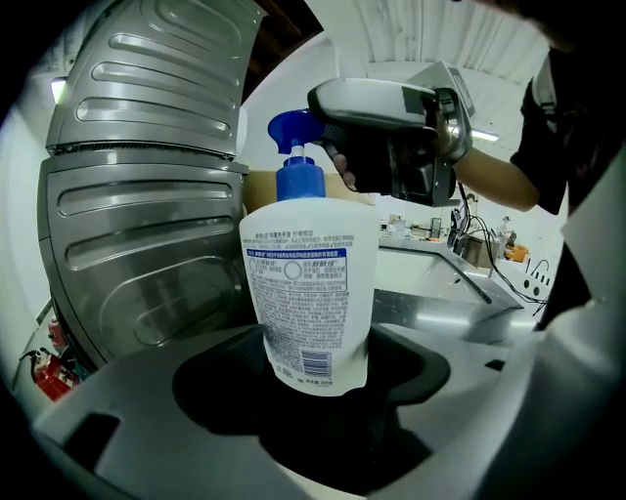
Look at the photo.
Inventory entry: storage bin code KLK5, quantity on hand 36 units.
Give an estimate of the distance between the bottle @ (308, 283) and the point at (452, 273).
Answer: 0.574 m.
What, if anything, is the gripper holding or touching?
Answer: A white pump bottle
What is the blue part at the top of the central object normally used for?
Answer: Dispensing liquid by pressing
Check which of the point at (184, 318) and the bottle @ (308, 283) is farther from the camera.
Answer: The point at (184, 318).
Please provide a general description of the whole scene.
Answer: A white bottle with a blue pump top and a printed label stands in the centre of a wide, distorted view, with black and grey gripper parts below it. A person's arm extends from the right, with a grey and black device at the hand near the pump. Large ribbed grey panels stand on the left, and a bright indoor workspace with cables is visible in the background.
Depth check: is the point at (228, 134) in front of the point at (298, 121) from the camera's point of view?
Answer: No.
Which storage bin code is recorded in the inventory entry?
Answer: The recorded storage bin code is KLK5.
